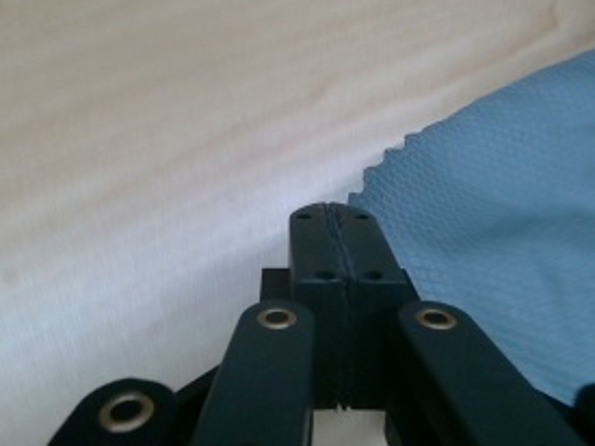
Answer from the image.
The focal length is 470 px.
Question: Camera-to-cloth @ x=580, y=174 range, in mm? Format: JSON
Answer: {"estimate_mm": 155}

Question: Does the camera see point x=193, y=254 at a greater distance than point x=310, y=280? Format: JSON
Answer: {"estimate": true}

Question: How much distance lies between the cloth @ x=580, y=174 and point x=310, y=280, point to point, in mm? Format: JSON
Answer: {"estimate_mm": 121}

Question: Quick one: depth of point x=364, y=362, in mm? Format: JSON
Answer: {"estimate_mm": 79}

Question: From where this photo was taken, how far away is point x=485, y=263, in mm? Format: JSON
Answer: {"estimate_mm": 128}

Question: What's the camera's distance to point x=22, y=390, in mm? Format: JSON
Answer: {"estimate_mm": 114}

